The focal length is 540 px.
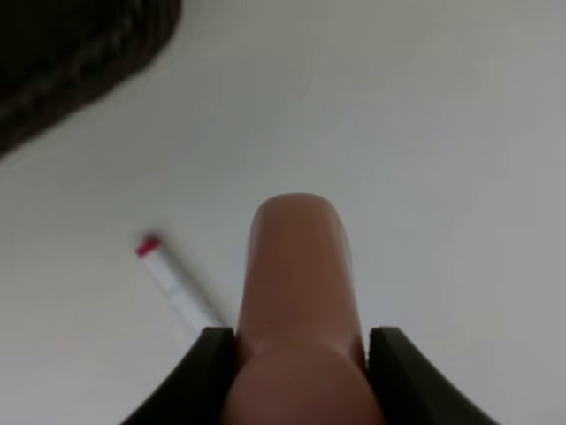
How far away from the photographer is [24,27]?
0.857ft

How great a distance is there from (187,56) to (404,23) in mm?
110

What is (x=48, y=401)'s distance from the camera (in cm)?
30.6

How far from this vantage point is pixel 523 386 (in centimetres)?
31.1

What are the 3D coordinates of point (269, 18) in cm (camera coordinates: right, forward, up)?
(-0.7, 26.9, 9.5)

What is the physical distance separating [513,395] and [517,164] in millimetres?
133

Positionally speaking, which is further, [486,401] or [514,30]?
[486,401]

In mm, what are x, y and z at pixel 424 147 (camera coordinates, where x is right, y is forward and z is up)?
(75, 284, 33)

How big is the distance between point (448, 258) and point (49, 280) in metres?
0.217

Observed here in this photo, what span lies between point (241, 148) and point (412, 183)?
93 mm

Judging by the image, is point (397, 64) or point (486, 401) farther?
point (486, 401)

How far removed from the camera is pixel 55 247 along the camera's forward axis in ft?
0.948

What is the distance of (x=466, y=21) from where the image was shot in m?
0.272

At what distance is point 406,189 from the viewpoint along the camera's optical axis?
0.289 m

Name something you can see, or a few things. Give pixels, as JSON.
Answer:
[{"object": "bottle", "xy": [299, 291]}]

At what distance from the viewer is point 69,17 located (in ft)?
0.857

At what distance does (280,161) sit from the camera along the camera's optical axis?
284 millimetres

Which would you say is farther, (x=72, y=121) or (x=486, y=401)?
(x=486, y=401)
